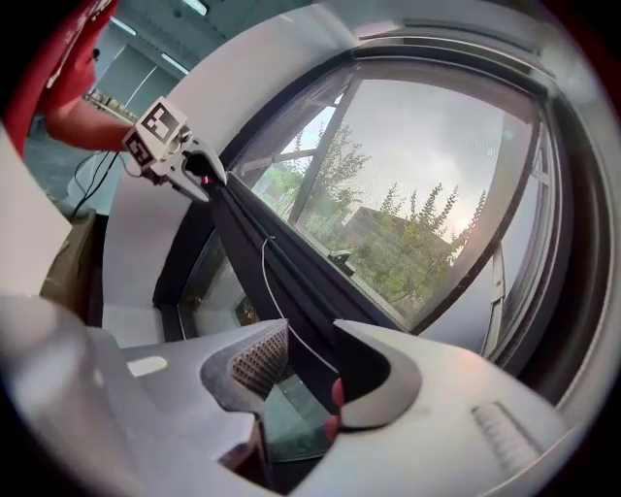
**Question:** How much distance separates the camera from the point at (271, 125)?
(a) 149.7 in
(b) 15.0 in
(c) 69.5 in
(d) 32.3 in
**Answer:** (b) 15.0 in

**Question:** How far is the point at (253, 156) beyond the point at (332, 360) as seen from the camera?
(a) 2.8 in
(b) 5.8 in
(c) 12.0 in
**Answer:** (c) 12.0 in

**Question:** Give me the range from the camera to the point at (293, 125).
(a) 4.7 in
(b) 11.4 in
(c) 7.3 in
(d) 17.7 in
**Answer:** (d) 17.7 in

